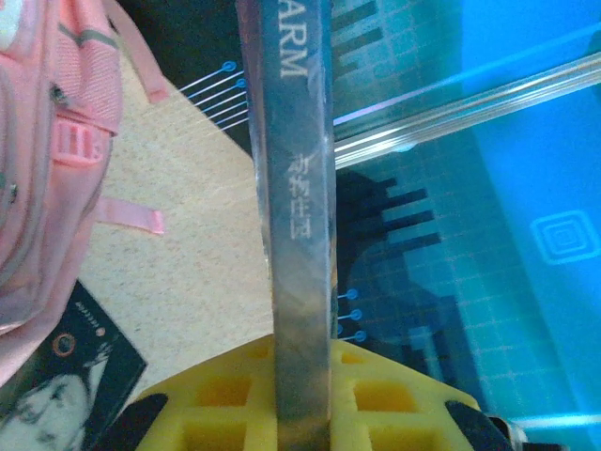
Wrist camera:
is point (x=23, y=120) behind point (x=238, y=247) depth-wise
No.

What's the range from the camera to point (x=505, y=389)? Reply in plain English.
The picture puts point (x=505, y=389) at a depth of 526 millimeters.

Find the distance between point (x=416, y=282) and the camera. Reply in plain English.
From the viewpoint of this photo, point (x=416, y=282) is 618 millimeters away.

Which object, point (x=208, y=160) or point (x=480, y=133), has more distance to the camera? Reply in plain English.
Measured from the camera, the farther of point (x=208, y=160) and point (x=480, y=133) is point (x=480, y=133).

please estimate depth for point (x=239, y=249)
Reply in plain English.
In this image, the depth of point (x=239, y=249) is roughly 580 millimeters.

